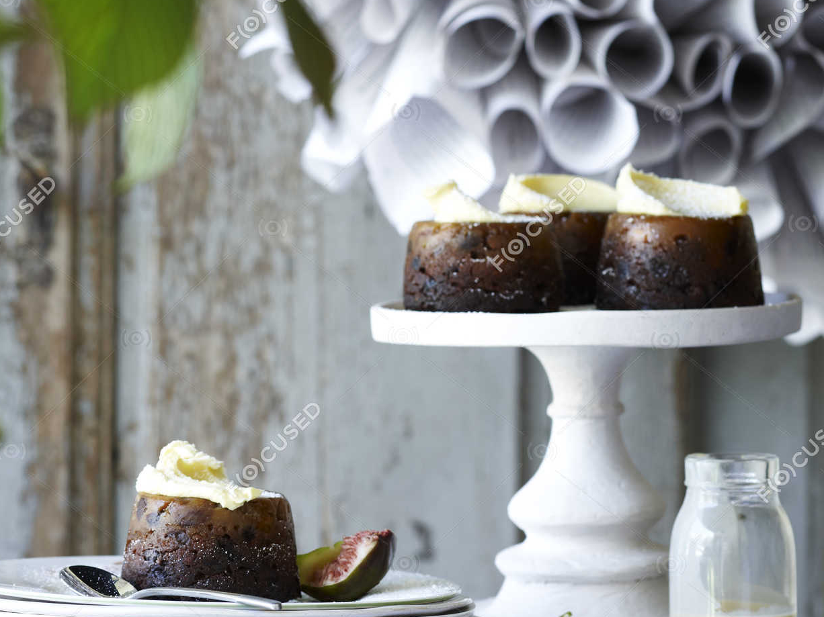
- Say which is more distant from the camera: the silver spoon or the curled paper cone at pixel [429, 155].
- I'd go with the curled paper cone.
- Say which is more distant from the camera: the point at [681, 213] or the point at [329, 301].
- I'd go with the point at [329, 301].
- Say which is more distant from the camera: the point at [467, 513] or the glass milk bottle.
- I'd go with the point at [467, 513].
- Say which is more distant from the camera: the point at [220, 374] or the white cake stand.
- I'd go with the point at [220, 374].
- how far is it the white cake stand at pixel [588, 467] to the silver spoon at pixel [126, 589]
- Close to 24 centimetres.
